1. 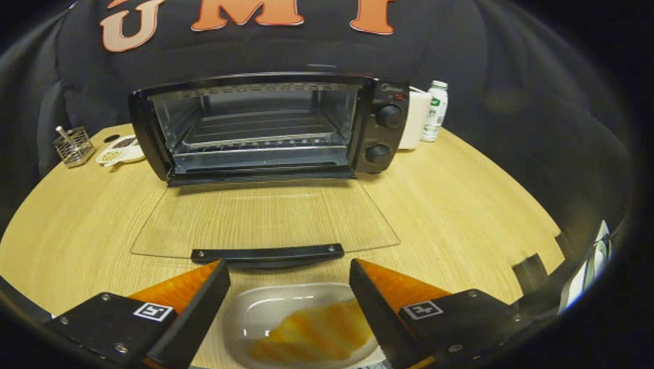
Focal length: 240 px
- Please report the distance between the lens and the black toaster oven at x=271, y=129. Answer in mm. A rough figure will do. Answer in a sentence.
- The range from the camera to the black toaster oven at x=271, y=129 is 388 mm.
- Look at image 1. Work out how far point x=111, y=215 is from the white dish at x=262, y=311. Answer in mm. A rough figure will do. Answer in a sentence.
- The real-world distance between point x=111, y=215 and the white dish at x=262, y=311 is approximately 296 mm.
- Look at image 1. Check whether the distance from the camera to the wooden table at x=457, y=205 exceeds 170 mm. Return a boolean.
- true
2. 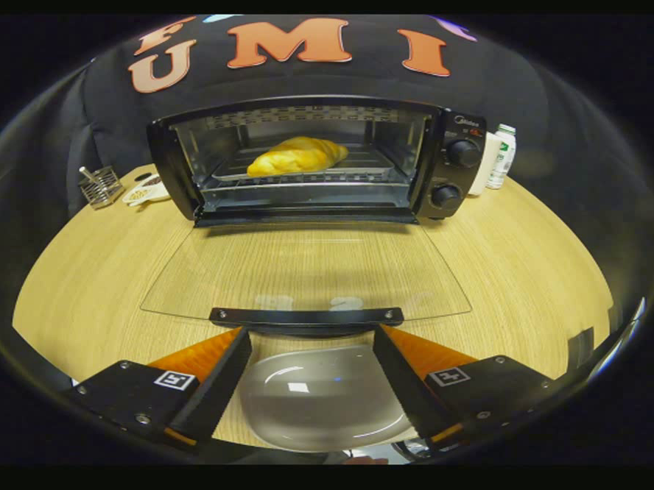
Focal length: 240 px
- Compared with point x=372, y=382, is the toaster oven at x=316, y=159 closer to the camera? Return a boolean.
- false
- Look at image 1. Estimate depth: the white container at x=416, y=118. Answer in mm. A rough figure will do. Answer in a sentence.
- Along the camera's viewing axis, the white container at x=416, y=118 is 451 mm out.
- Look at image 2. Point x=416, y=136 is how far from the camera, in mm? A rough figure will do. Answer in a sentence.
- Point x=416, y=136 appears at a camera distance of 237 mm.
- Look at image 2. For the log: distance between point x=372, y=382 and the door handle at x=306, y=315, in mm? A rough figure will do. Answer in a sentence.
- A string stretched from point x=372, y=382 to the door handle at x=306, y=315 would measure 83 mm.
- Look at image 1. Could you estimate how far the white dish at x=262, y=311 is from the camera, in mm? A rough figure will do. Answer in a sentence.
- The white dish at x=262, y=311 has a depth from the camera of 187 mm.
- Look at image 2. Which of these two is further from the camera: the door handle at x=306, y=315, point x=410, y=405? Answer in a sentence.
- Depth comparison of the door handle at x=306, y=315 and point x=410, y=405: the farther is the door handle at x=306, y=315.
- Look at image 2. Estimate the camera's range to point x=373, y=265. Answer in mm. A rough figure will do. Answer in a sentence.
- Point x=373, y=265 sits 277 mm from the camera.
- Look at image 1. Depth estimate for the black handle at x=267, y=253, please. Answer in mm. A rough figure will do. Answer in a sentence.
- Looking through the camera, the black handle at x=267, y=253 is about 203 mm away.
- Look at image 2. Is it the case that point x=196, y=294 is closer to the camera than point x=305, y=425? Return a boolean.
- false
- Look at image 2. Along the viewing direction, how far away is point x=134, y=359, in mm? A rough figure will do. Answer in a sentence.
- Point x=134, y=359 sits 157 mm from the camera.
